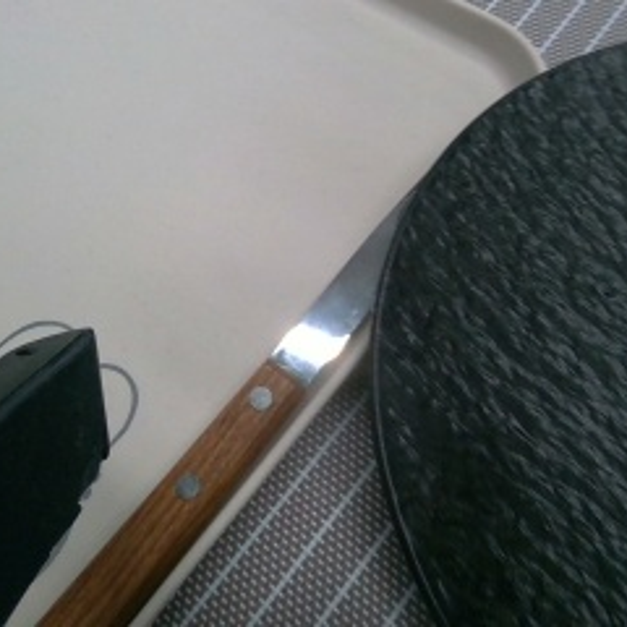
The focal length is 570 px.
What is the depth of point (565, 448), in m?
0.134
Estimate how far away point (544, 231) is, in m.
0.152
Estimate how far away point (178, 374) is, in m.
0.160
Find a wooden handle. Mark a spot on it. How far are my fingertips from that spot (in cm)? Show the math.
Where the fingertips would meet: pixel (375, 346), depth ~ 11.2 cm
Wooden handle: pixel (118, 581), depth ~ 12.7 cm
Forward = object depth - fingertip depth = 12.7 - 11.2 = 1.5 cm
Right of the fingertips ~ -5.7 cm
Down from the fingertips ~ 5.4 cm
Straight-line distance = sqrt(forward**2 + right**2 + down**2) = sqrt(1.5**2 + (-5.7)**2 + 5.4**2) = 8.0 cm
